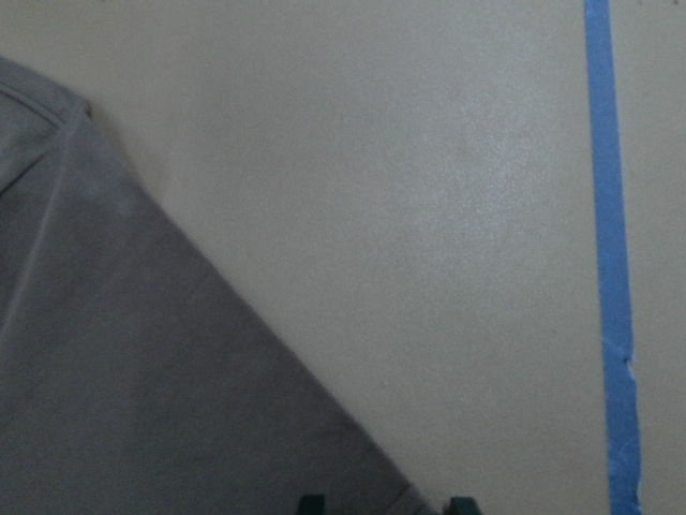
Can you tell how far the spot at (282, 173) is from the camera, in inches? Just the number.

7.6

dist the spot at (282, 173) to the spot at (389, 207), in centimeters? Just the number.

4.4

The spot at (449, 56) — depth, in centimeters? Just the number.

20.5

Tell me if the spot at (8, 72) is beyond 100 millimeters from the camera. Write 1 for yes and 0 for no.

1

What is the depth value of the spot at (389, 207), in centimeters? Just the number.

18.6

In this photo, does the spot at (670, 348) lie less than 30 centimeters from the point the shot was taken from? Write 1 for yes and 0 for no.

1

